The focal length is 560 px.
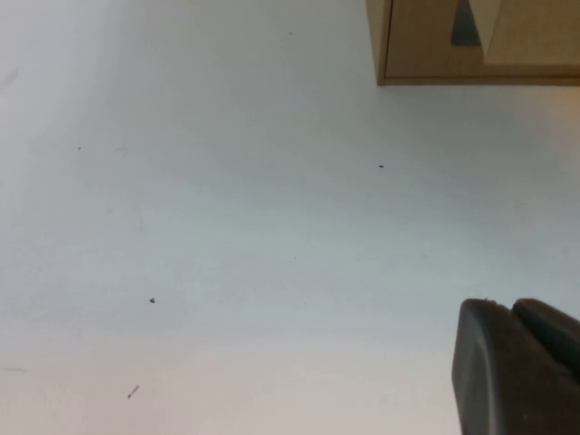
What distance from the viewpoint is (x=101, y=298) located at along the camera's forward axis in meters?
0.28

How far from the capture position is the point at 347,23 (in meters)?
0.53

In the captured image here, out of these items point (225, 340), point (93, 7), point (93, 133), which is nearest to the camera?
point (225, 340)

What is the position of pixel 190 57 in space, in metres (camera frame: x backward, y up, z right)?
(-0.481, 0.137, -0.085)

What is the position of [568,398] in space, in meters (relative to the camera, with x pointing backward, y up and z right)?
(-0.078, -0.025, 0.038)

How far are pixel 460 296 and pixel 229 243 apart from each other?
126mm

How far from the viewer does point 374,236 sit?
0.32 metres

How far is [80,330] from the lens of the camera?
0.888 ft

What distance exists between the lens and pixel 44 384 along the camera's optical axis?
25.0cm

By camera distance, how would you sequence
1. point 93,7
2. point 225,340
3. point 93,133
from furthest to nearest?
1. point 93,7
2. point 93,133
3. point 225,340

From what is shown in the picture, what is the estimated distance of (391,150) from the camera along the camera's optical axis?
37.9 centimetres

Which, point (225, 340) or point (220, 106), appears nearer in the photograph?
point (225, 340)

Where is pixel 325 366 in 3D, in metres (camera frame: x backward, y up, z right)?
(-0.258, -0.069, 0.016)

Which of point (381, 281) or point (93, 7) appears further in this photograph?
point (93, 7)

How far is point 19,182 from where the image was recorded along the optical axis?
351mm

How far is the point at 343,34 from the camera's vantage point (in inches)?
20.24

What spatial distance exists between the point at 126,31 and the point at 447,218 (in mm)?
350

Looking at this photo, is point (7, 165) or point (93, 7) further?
point (93, 7)

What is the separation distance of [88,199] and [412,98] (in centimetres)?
24.6

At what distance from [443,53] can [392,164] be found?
11.4 cm

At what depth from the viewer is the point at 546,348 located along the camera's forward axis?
94mm

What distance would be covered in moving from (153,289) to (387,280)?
0.398 ft

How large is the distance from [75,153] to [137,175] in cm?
5.1
